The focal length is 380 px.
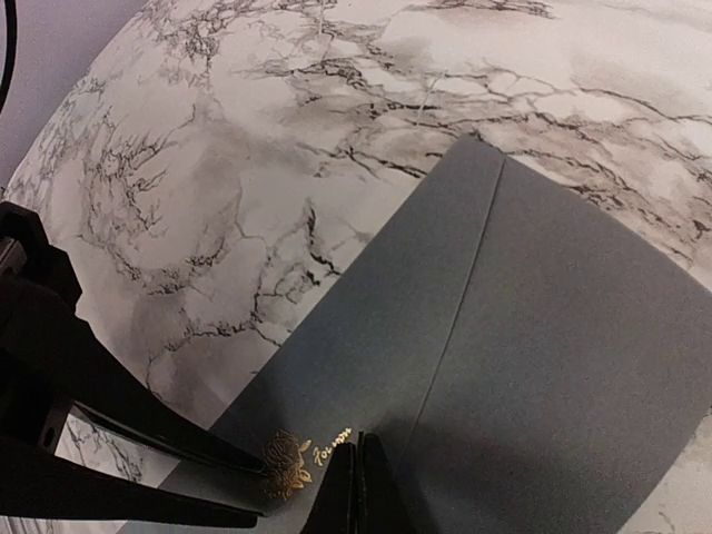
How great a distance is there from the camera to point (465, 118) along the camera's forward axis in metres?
0.12

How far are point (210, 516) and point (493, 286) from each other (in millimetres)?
96

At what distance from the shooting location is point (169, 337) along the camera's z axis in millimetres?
144

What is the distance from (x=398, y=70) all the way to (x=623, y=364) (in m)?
0.14

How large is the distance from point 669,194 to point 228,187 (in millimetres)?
167

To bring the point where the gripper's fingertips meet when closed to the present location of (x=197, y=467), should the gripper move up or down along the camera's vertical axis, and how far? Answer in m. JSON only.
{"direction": "down", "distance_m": 0.020}

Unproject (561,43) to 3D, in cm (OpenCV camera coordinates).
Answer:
(8.5, -8.7, 11.9)

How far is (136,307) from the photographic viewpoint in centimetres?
16.0

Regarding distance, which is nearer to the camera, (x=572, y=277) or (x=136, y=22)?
(x=572, y=277)

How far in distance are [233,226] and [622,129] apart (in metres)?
0.15

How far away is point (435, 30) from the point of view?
147mm

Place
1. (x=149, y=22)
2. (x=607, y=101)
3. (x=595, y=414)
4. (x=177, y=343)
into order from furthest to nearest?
1. (x=149, y=22)
2. (x=177, y=343)
3. (x=607, y=101)
4. (x=595, y=414)

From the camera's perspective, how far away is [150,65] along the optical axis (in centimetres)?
27.3

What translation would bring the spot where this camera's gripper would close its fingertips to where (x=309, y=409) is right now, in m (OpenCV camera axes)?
(-0.012, -0.009, 0.014)

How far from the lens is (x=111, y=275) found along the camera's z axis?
17.9cm

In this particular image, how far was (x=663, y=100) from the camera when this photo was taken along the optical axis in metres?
0.09

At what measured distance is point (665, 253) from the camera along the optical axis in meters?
0.08

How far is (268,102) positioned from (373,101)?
57mm

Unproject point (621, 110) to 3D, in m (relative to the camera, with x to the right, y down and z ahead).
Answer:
(0.094, -0.052, 0.100)

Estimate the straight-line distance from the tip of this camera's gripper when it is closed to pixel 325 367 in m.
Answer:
0.03

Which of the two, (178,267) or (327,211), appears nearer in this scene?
(327,211)

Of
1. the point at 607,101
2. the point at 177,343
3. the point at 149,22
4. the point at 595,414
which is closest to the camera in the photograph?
the point at 595,414

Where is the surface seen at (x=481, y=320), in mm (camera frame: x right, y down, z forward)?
(36, 15, 97)

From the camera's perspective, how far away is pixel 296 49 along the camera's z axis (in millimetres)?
182

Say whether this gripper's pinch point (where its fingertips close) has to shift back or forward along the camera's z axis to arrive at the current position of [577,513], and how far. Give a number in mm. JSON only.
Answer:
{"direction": "back", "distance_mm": 26}

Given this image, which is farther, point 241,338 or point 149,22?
point 149,22

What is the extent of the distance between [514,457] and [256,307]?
94 mm
